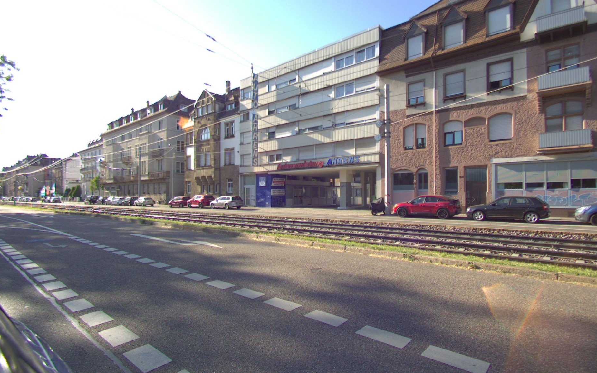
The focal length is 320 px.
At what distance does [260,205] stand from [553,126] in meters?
28.3

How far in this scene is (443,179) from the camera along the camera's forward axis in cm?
2472

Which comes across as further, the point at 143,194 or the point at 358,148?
the point at 143,194

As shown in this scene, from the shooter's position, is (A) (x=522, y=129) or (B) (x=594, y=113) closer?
(B) (x=594, y=113)

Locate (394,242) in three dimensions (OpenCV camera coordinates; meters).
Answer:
(3.15, 1.79, 10.60)

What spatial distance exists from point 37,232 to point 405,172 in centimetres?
2412

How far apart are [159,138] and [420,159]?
46345 mm

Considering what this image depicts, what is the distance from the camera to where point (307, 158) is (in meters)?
34.0

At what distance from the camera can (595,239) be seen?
1044 centimetres

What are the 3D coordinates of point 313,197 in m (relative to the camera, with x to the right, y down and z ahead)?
(2.05, 1.42, 43.90)

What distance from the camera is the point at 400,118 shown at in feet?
88.8

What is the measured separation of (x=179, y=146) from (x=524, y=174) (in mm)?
50961

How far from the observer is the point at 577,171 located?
19.5 m

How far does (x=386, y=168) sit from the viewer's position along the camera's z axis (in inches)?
1094

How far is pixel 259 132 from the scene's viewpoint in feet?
128

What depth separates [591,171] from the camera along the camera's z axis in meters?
19.1

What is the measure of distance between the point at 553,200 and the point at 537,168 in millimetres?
2125

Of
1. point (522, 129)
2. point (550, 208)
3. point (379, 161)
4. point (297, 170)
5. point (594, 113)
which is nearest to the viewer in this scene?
point (550, 208)

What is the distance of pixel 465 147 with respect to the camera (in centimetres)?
2369

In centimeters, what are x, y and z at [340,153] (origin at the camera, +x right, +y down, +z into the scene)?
(405, -314, 3115)

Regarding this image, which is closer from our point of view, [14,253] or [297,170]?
[14,253]

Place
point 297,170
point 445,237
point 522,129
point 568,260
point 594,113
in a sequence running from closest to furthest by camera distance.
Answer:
point 568,260 → point 445,237 → point 594,113 → point 522,129 → point 297,170

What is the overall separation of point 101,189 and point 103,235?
7999 cm
